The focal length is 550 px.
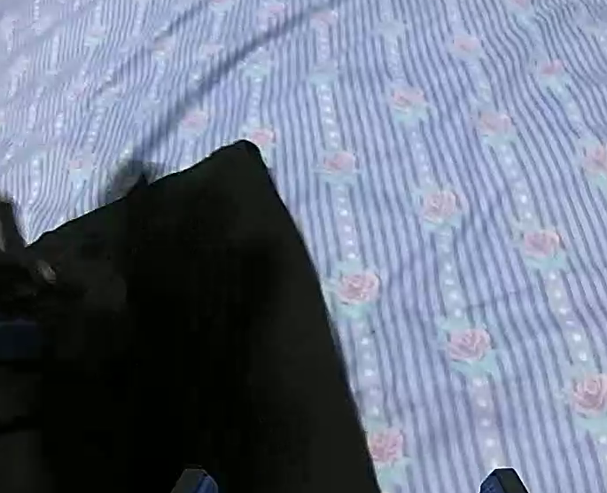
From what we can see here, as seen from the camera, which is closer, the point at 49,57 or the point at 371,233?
the point at 371,233

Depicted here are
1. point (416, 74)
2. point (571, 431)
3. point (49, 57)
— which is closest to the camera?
point (571, 431)

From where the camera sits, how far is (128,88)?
451 mm

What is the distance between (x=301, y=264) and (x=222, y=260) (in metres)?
0.044

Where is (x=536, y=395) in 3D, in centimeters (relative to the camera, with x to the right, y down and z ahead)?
(10.6, 6.5, 22.5)

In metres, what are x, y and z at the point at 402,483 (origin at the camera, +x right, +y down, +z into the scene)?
(0.043, 0.104, 0.223)

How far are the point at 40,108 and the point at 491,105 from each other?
41.4 cm

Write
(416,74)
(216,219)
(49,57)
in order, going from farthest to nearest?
(49,57), (416,74), (216,219)

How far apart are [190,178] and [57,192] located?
0.141 metres

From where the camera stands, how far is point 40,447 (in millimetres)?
261

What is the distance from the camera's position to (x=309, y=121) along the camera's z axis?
14.12 inches

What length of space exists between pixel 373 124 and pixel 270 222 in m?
0.095

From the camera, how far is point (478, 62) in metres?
0.348

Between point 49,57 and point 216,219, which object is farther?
point 49,57

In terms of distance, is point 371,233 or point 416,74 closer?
point 371,233

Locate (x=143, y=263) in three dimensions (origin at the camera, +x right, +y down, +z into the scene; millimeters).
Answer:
(-94, 8, 312)

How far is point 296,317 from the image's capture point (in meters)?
0.274

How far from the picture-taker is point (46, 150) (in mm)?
442

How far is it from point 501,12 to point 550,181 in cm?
17.0

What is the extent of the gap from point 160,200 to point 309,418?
6.61 inches

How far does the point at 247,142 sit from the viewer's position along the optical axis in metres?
0.346

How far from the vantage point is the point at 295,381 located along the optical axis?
256 millimetres

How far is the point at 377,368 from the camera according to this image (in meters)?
0.255
